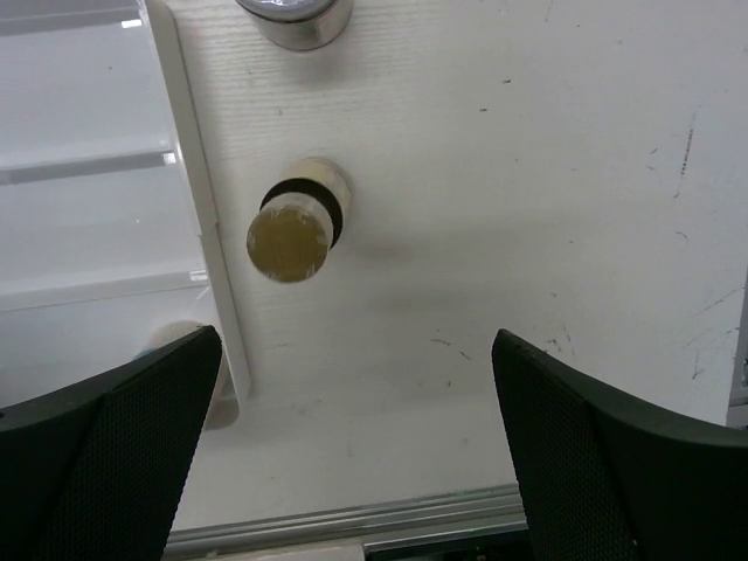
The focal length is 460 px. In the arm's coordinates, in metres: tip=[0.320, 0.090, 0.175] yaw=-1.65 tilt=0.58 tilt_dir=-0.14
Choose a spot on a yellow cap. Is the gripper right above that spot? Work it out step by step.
Yellow cap: at (288, 240)
Going straight down, the gripper lands at: (354, 236)
Error right in the image ≈ -0.022 m
Error up in the image ≈ 0.029 m
Image right, in the arm's axes = (cos(yaw), sin(yaw)) = (cos(-1.65), sin(-1.65)) = (-0.079, -0.997)
Image up, in the arm's axes = (-sin(yaw), cos(yaw)) = (0.997, -0.079)
Move = error right × image right + error up × image up = -0.022 × (-0.079, -0.997) + 0.029 × (0.997, -0.079) = (0.031, 0.020) m
Goal = tip + move = (0.320, 0.090) + (0.031, 0.020) = (0.351, 0.110) m
Length of the move = √(0.031² + 0.020²) = 0.037 m
Lined up (within 0.02 m)? 0.037 ≥ 0.02, so no
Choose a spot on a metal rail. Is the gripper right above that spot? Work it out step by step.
Metal rail: at (351, 520)
Going straight down, the gripper lands at: (354, 236)
Error right in the image ≈ -0.004 m
Error up in the image ≈ -0.246 m
Image right, in the arm's axes = (cos(yaw), sin(yaw)) = (cos(-1.65), sin(-1.65)) = (-0.079, -0.997)
Image up, in the arm's axes = (-sin(yaw), cos(yaw)) = (0.997, -0.079)
Move = error right × image right + error up × image up = -0.004 × (-0.079, -0.997) + (-0.246) × (0.997, -0.079) = (-0.245, 0.023) m
Goal = tip + move = (0.320, 0.090) + (-0.245, 0.023) = (0.075, 0.113) m
Length of the move = √((-0.245)² + 0.023²) = 0.246 m
Lined up (within 0.02 m)? 0.246 ≥ 0.02, so no
